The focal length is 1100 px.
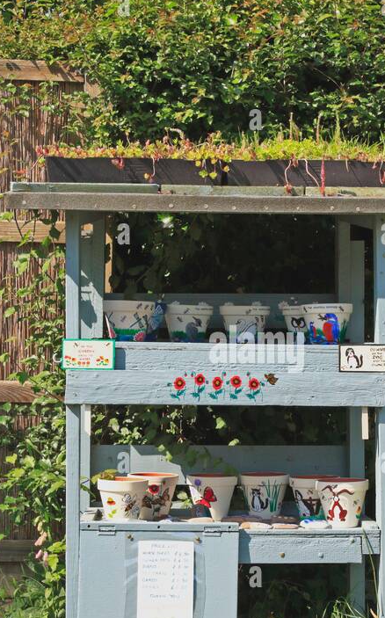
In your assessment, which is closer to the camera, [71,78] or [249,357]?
[249,357]

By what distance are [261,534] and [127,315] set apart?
2.94 feet

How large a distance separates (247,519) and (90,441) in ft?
2.14

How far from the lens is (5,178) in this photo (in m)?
5.00

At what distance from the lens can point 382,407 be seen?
12.3ft

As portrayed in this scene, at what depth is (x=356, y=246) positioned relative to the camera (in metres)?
4.28

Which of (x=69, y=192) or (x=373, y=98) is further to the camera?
(x=373, y=98)

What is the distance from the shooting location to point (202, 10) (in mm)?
4540

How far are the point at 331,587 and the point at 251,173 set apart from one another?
1.71 meters

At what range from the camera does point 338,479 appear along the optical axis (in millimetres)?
3833

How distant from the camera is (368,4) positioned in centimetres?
459

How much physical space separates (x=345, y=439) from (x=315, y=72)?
1.51 meters

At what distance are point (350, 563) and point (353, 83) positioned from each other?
1.90 metres

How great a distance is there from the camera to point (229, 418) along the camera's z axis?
4.53 metres

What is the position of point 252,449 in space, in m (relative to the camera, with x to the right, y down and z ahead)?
(0.23, 0.55, 4.23)

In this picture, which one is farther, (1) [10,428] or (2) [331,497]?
(1) [10,428]

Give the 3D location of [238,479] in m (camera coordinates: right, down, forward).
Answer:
(0.17, 0.65, 4.14)

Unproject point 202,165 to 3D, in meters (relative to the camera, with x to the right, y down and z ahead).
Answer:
(0.04, -0.48, 3.77)

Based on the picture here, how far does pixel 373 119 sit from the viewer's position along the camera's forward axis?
4.45m

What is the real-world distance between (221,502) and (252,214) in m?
1.37

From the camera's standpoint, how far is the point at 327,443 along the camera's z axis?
4.58 m
